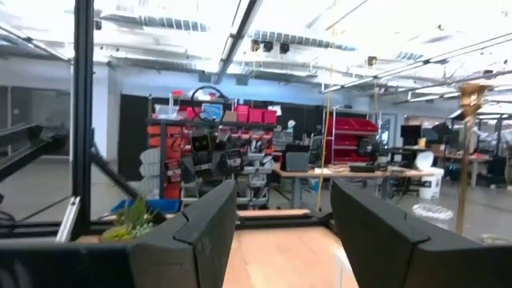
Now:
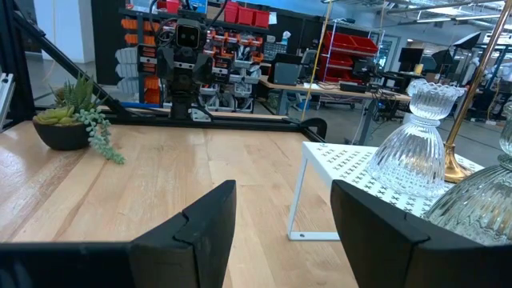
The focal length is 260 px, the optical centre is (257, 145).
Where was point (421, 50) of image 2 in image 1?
[419, 126]
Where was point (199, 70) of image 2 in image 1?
moved
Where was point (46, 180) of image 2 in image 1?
out of view
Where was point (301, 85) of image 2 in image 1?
[312, 170]
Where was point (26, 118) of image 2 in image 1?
[84, 232]
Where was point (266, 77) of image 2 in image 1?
[278, 165]
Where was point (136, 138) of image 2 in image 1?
hidden
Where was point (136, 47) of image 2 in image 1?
[159, 149]
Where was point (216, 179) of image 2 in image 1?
[257, 284]
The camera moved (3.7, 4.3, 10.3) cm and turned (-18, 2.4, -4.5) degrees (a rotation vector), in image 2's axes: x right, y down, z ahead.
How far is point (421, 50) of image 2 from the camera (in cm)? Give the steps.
Match in image 1: (419, 126)
Lens distortion: small
Corrected for the turn = (419, 126) rotated by (18, -2.4, 4.5) degrees = (419, 54)
Parallax in y = 54 - 50 = 4 px, too small to triangulate
Estimated depth ~ 466.6 cm
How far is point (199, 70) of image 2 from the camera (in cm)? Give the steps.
Match in image 1: it moved, so can't triangulate
Estimated depth ~ 51.6 cm
